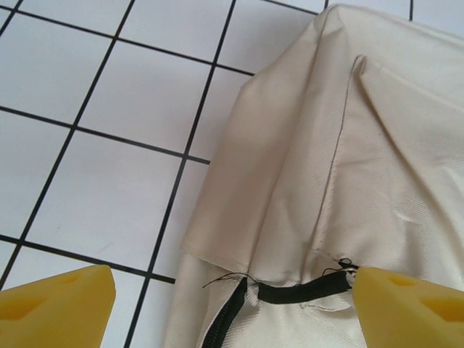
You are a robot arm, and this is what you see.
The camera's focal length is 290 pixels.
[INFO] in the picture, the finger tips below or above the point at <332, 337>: above
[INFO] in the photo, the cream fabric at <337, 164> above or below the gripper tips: above
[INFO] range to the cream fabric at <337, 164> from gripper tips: 11.1 cm
